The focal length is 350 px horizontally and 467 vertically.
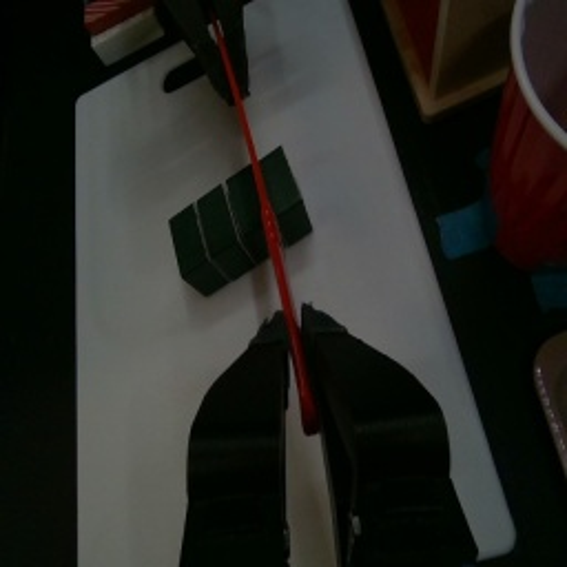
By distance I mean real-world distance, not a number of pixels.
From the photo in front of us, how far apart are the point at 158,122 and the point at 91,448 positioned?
0.707 ft

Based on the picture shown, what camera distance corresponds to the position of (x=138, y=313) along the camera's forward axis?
277 millimetres

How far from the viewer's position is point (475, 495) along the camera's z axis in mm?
190

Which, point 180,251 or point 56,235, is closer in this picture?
point 180,251

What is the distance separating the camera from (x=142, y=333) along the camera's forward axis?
10.71 inches

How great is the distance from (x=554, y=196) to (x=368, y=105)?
0.507 feet

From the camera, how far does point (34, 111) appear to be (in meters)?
0.375

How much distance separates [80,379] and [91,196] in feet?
0.422

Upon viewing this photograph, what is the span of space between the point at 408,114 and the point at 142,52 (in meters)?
0.264

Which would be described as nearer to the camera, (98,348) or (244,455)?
(244,455)

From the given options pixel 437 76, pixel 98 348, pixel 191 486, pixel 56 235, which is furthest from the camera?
pixel 56 235

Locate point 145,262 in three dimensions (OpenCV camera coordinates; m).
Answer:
(-0.114, -0.014, 0.288)

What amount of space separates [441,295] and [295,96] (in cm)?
16.7

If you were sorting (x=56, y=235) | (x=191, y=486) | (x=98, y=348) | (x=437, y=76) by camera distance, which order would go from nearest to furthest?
(x=191, y=486) → (x=437, y=76) → (x=98, y=348) → (x=56, y=235)

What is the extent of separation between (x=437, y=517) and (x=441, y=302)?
0.170 m

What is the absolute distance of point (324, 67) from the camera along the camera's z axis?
28.8 cm

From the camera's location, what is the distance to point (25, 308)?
1.017 ft

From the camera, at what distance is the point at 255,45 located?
311mm

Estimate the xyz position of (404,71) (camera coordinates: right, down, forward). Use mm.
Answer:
(95, -125, 271)

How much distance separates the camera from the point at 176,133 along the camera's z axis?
31.2 cm

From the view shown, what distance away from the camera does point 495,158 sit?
0.184 metres

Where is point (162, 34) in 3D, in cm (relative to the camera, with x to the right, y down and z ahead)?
(-12.0, -18.8, 34.6)

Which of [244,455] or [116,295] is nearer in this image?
[244,455]
